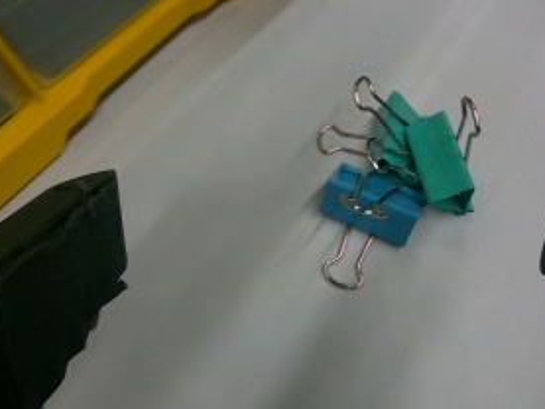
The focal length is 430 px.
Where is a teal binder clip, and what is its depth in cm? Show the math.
Pixel: (439, 158)
Opposite edges: (438, 113), (469, 211)
Size in pixels = sqrt((469 - 438)^2 + (211 - 113)^2) = 103 px
Actual size ≈ 4.7 cm
Depth = focal length * actual size / size in pixels = 430 * 4.7 / 103 = 19.6 cm
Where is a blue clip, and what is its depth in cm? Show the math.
Pixel: (370, 203)
Opposite edges: (328, 184), (416, 223)
Size in pixels = sqrt((416 - 328)^2 + (223 - 184)^2) = 96 px
Actual size ≈ 4.1 cm
Depth = focal length * actual size / size in pixels = 430 * 4.1 / 96 = 18.4 cm
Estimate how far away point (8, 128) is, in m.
0.197
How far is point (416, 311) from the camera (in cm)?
18.2
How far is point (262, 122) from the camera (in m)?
0.229
